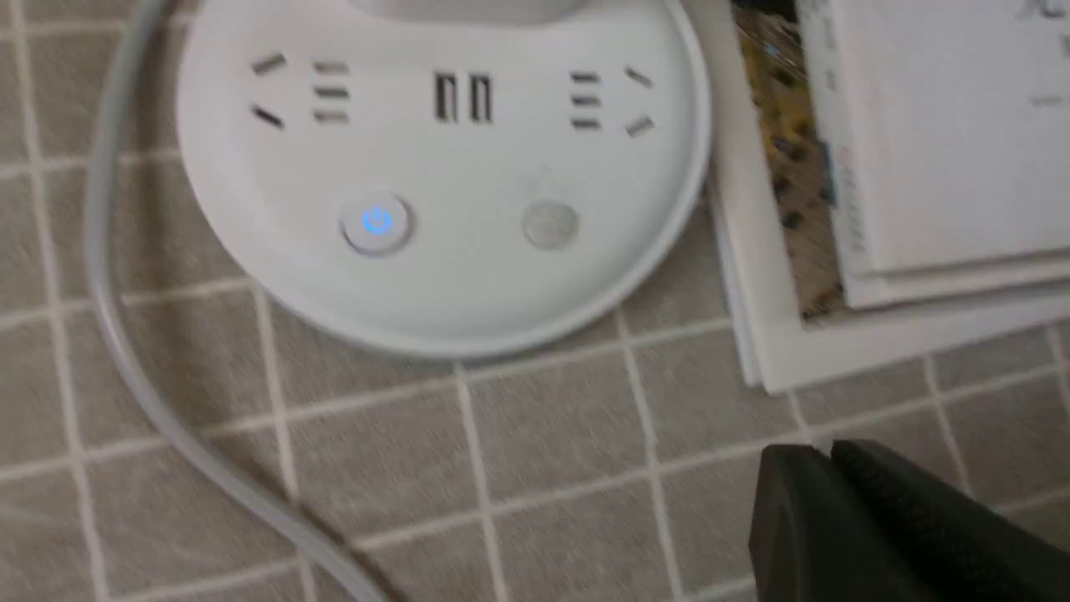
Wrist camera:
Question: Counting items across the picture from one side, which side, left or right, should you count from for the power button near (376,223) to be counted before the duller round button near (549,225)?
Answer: Left.

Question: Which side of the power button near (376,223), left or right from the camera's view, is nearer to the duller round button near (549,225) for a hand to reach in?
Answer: Right.

